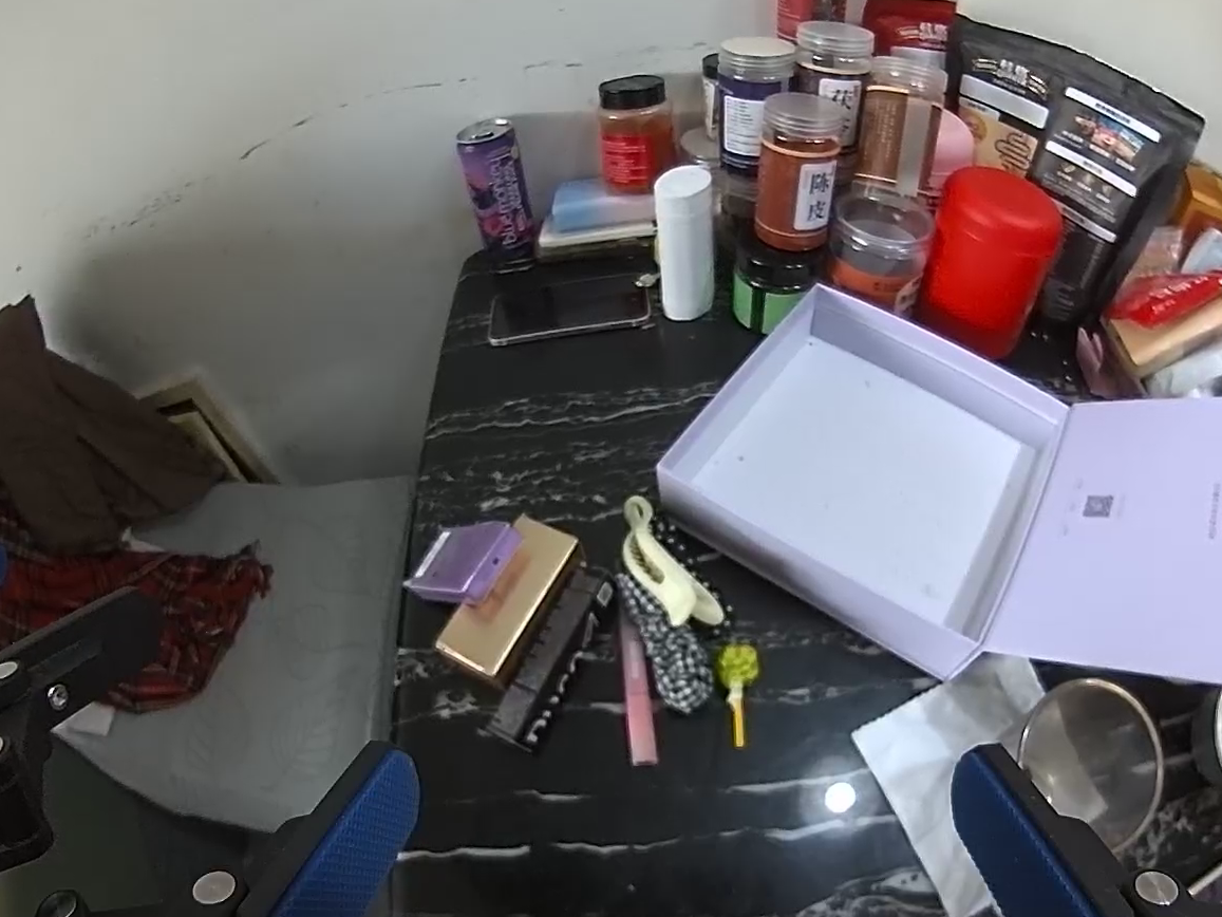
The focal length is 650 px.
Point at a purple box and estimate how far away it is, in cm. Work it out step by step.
Position in the image: (459, 564)
Opposite edges: (437, 601), (493, 520)
Span in the image = sqrt((493 - 437)**2 + (601 - 520)**2) = 98 px
Real span ~ 5.9 cm
Depth = focal length * real span / span in the image = 650 * 5.9 / 98 = 39.1 cm
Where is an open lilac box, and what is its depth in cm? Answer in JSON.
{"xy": [859, 469], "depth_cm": 45.1}
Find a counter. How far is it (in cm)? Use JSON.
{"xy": [658, 892], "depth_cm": 32.7}
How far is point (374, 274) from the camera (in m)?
0.622
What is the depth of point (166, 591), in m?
0.661
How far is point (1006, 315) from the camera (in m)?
0.455
